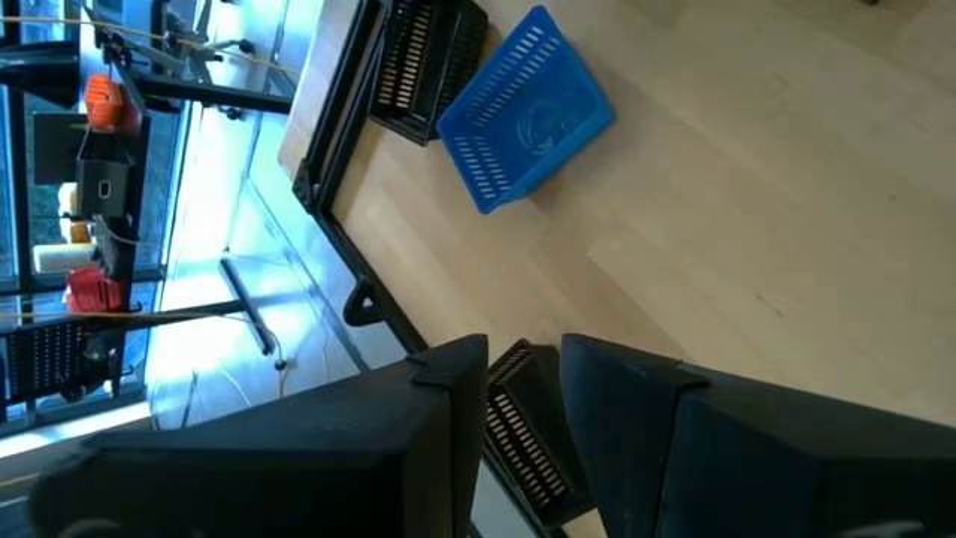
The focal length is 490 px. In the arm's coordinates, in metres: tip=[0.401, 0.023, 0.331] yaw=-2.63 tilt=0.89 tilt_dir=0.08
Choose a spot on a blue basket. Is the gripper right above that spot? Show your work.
Blue basket: pixel (529, 112)
Where the gripper would land: (856, 297)
Gap right in the picture ≈ -0.260 m
Gap up in the picture ≈ 0.177 m
Picture right, in the arm's axes = (cos(yaw), sin(yaw)) = (cos(-2.63), sin(-2.63)) = (-0.872, -0.490)
Picture up, in the arm's axes = (-sin(yaw), cos(yaw)) = (0.490, -0.872)
Move = gap right · picture right + gap up · picture up = -0.260 · (-0.872, -0.490) + 0.177 · (0.490, -0.872) = (0.313, -0.027) m
Goal = tip + move = (0.401, 0.023) + (0.313, -0.027) = (0.714, -0.004) m
Distance to move = √(0.313² + (-0.027)²) = 0.314 m
Lined up (within 0.02 m)? 0.314 ≥ 0.02, so no
